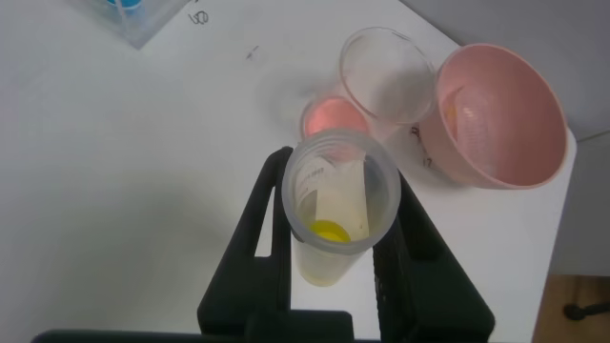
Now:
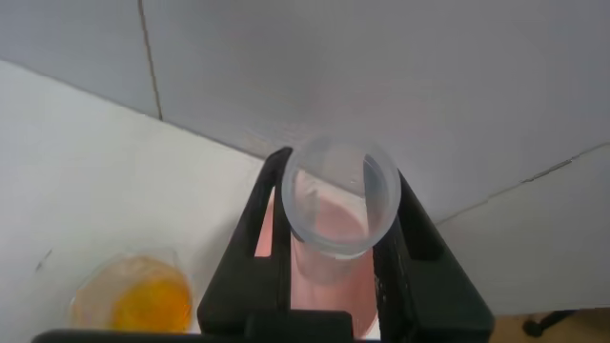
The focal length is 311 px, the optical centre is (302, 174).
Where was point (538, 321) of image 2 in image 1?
[582, 306]
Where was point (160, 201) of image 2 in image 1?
[340, 32]
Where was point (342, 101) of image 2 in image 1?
out of view
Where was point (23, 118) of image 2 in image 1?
out of view
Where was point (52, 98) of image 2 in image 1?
out of view
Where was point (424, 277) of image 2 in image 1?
on the gripper
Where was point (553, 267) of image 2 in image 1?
out of view
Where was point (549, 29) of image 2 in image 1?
out of view
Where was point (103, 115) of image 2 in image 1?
out of view
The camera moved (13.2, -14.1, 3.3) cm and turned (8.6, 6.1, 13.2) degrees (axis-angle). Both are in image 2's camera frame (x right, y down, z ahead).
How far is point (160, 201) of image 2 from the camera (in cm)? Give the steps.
Same point in image 1: (340, 32)
Lens distortion: small
Without the rotation = (340, 32) rotated by (-8.6, -6.1, -13.2) degrees = (279, 84)
Parallax in x = 279 − 160 = 119 px
Pixels from centre = 279 − 302 = -23 px
Depth = (focal length × move right − pixels from centre × move ahead) / parallax = (311 × 13.2 − (-23) × 3.3) / 119 = (4105.2 − (-75.9)) / 119 = 4181.1 / 119 = 35.1 cm
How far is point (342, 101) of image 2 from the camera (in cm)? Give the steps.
Same point in image 1: out of view, so can't triangulate
Depth by eye ≈ 28.8 cm
